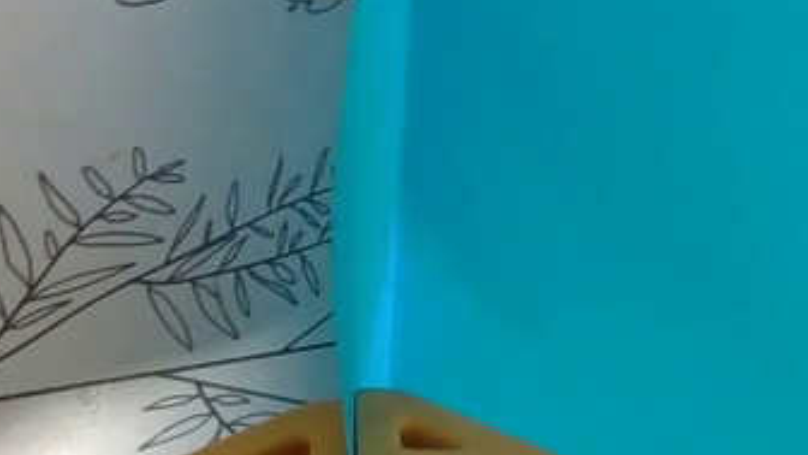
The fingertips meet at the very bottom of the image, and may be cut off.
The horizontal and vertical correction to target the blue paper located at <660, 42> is 3.1 centimetres right and 3.4 centimetres up.
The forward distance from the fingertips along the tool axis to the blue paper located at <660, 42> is 2.1 centimetres.
